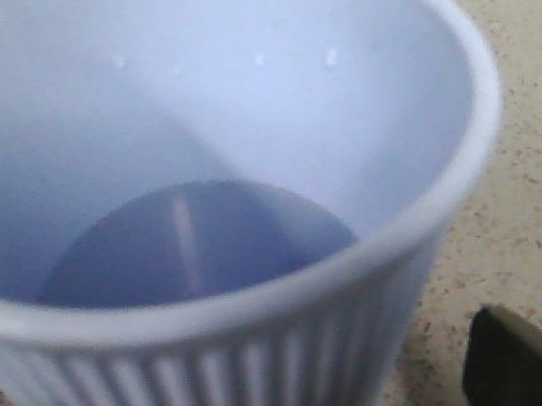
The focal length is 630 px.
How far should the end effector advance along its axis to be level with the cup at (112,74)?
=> 0.6 inches
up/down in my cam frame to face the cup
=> Up
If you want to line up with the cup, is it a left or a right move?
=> Left
